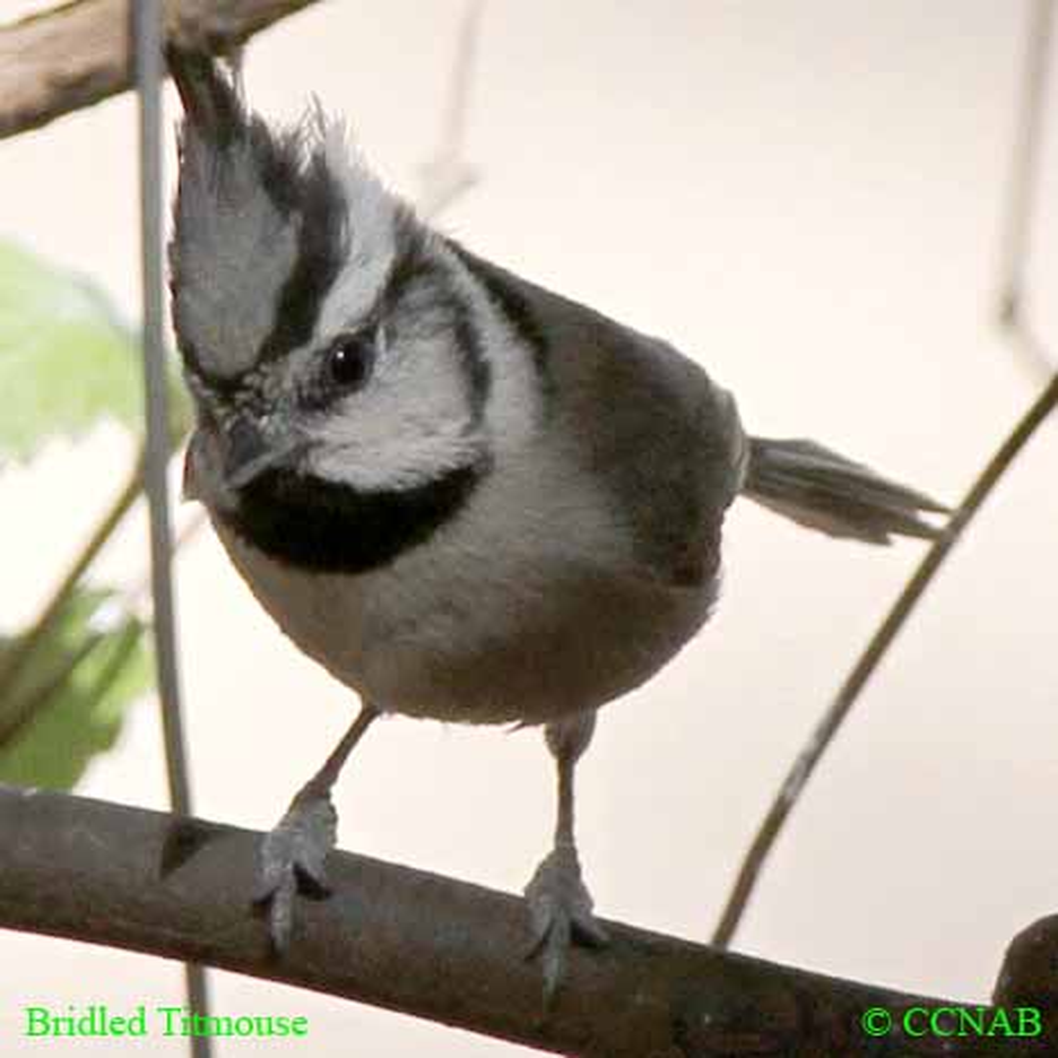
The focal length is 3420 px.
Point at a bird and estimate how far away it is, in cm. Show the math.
Pixel: (453, 471)
Edge pixels: (168, 50), (602, 939)
Span in pixels = √((602 − 168)² + (939 − 50)²) = 989 px
Physical span ≈ 8.8 cm
Depth = focal length × physical span / span in pixels = 3420 × 8.8 / 989 = 30.4 cm
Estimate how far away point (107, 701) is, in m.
0.30
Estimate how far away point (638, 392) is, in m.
0.34
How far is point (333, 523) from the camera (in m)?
0.29
